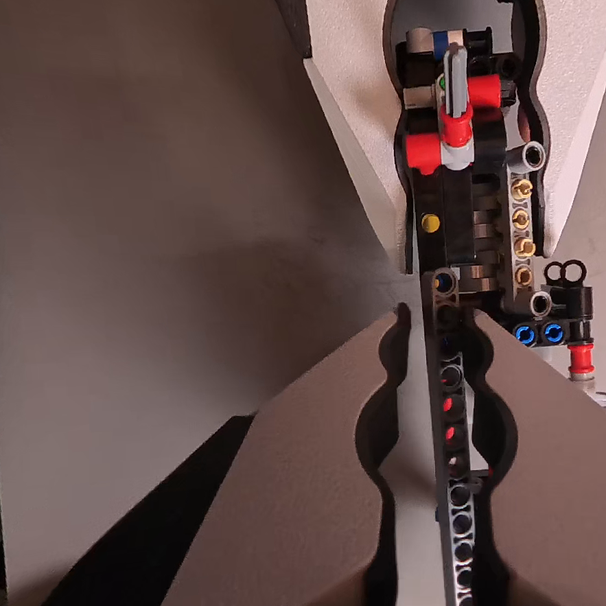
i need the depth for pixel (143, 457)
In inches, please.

11.2

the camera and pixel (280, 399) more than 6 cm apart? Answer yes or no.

Yes.

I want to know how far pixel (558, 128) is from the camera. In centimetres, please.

14.4

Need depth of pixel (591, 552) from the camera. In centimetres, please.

6.2

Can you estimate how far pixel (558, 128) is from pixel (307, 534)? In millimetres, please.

126

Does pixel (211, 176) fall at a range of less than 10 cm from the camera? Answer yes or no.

No.

